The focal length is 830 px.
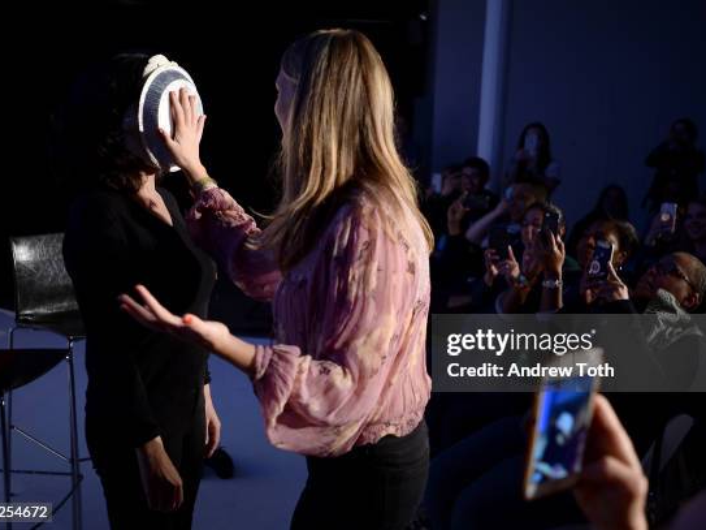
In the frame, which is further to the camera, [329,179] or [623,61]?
[623,61]

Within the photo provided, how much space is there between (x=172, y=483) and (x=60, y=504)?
4.47ft

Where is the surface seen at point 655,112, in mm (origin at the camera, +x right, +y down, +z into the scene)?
(2459, -1235, 6686)

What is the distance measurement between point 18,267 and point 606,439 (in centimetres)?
244

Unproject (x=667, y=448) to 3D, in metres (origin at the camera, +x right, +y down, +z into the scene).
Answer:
(0.71, 0.42, 1.87)

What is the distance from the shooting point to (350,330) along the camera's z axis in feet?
3.59

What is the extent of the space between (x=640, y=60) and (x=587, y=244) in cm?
404

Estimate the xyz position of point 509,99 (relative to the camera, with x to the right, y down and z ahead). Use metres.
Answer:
(1.25, -1.32, 6.59)

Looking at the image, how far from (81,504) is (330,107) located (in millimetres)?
1835

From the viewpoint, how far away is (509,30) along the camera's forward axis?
650cm

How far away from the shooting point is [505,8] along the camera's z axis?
21.1 ft

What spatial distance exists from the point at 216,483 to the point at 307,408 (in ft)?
5.99

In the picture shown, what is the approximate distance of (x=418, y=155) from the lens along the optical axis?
6874 mm

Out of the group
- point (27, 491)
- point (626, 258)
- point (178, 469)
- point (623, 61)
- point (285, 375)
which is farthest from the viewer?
point (623, 61)

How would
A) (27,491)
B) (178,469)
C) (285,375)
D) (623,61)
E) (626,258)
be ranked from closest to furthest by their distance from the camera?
(285,375) < (178,469) < (27,491) < (626,258) < (623,61)

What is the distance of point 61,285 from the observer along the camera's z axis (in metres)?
2.85

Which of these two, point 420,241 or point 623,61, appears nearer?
point 420,241

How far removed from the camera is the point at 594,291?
2.52 m

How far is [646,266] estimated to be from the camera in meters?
3.10

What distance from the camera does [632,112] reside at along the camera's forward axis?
6.68m

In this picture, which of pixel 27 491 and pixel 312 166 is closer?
pixel 312 166

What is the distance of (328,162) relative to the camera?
117cm

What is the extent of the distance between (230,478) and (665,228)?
2.28 meters
